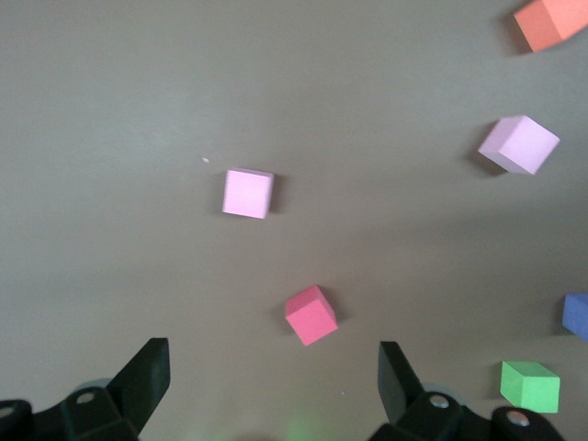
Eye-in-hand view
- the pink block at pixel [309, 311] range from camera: 55.5 centimetres
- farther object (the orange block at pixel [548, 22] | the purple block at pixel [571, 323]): the purple block
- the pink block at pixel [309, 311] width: 6.6 centimetres
